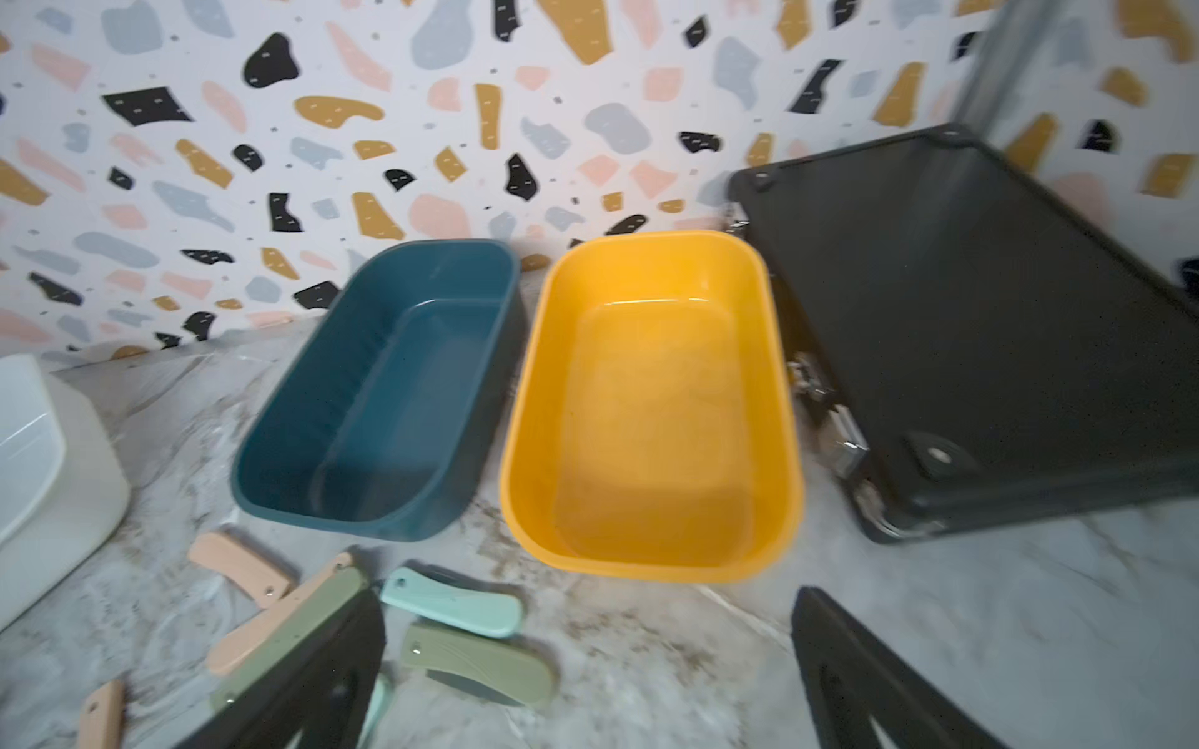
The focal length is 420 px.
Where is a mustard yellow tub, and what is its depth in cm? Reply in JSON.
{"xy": [648, 416], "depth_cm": 31.8}
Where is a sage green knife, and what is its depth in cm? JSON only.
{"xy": [476, 662], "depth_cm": 24.3}
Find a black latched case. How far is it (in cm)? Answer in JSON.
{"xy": [973, 325], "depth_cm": 25.2}
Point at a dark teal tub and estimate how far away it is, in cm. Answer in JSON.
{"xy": [389, 401], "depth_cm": 36.8}
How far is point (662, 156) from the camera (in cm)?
39.1
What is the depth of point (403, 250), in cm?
38.9
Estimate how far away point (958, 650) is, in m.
0.218
